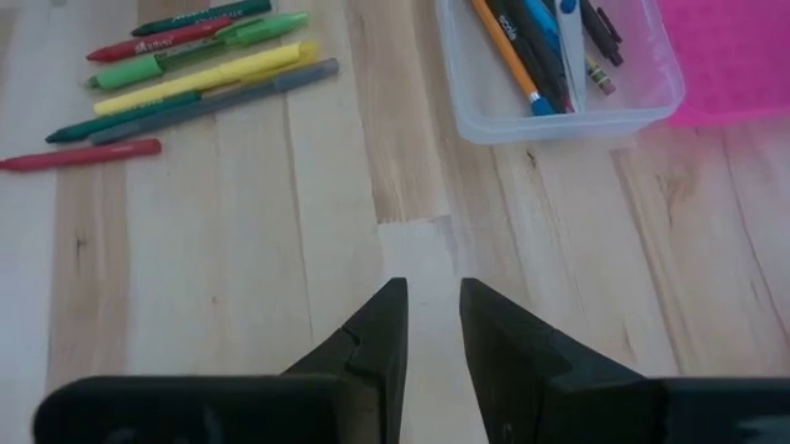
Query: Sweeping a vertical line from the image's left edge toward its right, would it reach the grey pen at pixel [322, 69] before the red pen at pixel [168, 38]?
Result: no
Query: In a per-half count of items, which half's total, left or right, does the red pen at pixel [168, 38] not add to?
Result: right
